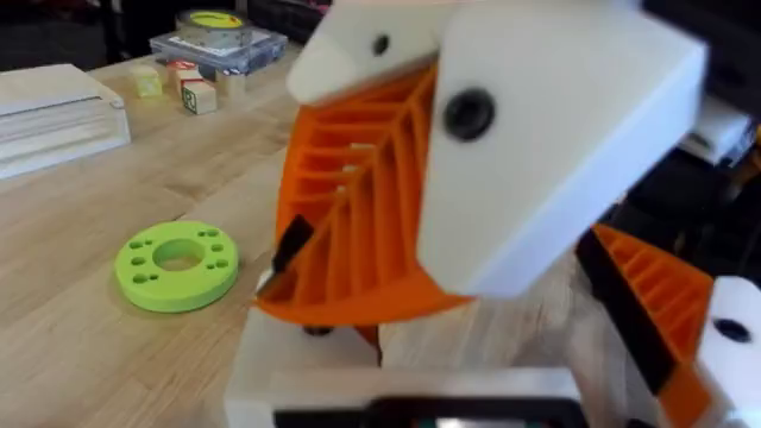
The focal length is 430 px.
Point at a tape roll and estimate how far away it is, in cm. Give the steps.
Position in the image: (212, 29)
Opposite edges: (177, 29), (251, 29)
Size in pixels = 251 − 177 = 74 px
Real size ≈ 10.9 cm
Depth = focal length × real size ÷ size in pixels = 430 × 10.9 ÷ 74 = 63.3 cm
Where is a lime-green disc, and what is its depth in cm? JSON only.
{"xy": [175, 266], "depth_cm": 35.3}
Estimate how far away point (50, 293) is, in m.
0.316
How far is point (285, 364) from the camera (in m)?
0.113
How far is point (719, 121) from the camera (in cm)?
10.3
